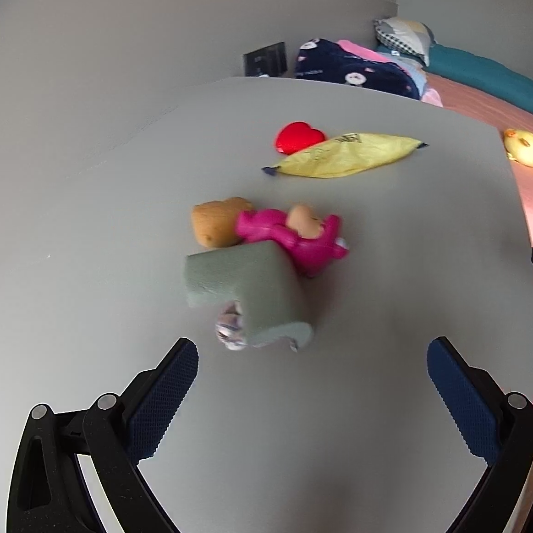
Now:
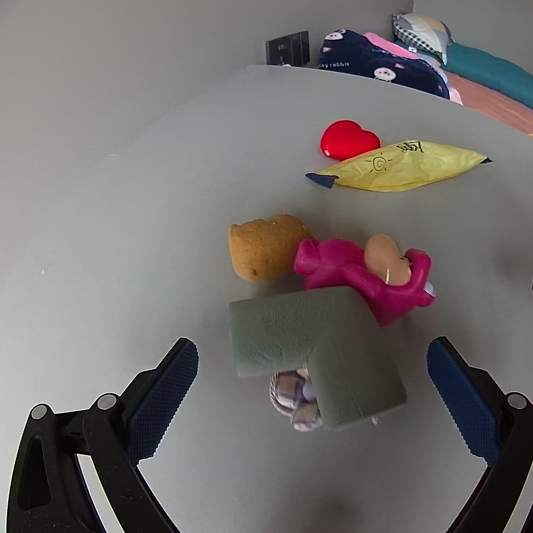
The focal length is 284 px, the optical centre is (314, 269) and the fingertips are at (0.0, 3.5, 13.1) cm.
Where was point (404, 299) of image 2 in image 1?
[317, 249]
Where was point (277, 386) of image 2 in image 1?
[220, 320]
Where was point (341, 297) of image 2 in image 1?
[264, 246]
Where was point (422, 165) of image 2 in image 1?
[359, 153]
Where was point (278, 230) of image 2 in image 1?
[227, 206]
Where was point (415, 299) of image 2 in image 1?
[327, 249]
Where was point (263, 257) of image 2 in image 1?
[214, 225]
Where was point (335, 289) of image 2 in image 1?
[261, 242]
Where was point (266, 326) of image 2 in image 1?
[209, 269]
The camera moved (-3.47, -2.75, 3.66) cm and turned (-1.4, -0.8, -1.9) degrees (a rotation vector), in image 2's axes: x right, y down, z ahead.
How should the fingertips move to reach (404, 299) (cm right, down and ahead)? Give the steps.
In image 1: (317, 249)
Lens distortion: small
Without the rotation = (317, 249) rotated by (1.4, 0.8, 1.9) degrees = (322, 242)
Parallax in x = 322 - 404 = -82 px
Pixels from centre = 322 - 314 = 8 px
Depth = (focal length × move right - pixels from centre × move ahead) / parallax = (284 × (-3.47) - 8 × 3.66) / (-82) = (-985.48 - 29.28) / (-82) = -1014.76 / (-82) = 12.4 cm
Right of the camera ≈ 4.1 cm
Down from the camera ≈ 1.3 cm
From the fingertips = (right, down, depth) - fingertips = (4.1, 1.3, 12.4) - (0.0, 3.5, 13.1) = (4.1, -2.2, -0.7) cm
Between the fingers? no
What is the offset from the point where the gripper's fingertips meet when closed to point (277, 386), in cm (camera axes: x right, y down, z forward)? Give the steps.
In image 1: (220, 320)
Lens distortion: small
Without the rotation = (220, 320) rotated by (1.4, 0.8, 1.9) degrees = (223, 310)
Parallax in y = 310 - 386 = -76 px
Pixels from centre = 310 - 269 = 41 px
Depth = (focal length × move down - pixels from centre × move ahead) / parallax = (284 × (-2.75) - 41 × 3.66) / (-76) = (-781 - 150.06) / (-76) = -931.06 / (-76) = 12.3 cm
Right of the camera ≈ -1.7 cm
Down from the camera ≈ 5.4 cm
From the fingertips = (right, down, depth) - fingertips = (-1.7, 5.4, 12.3) - (0.0, 3.5, 13.1) = (-1.7, 1.9, -0.8) cm
Between the fingers? maybe
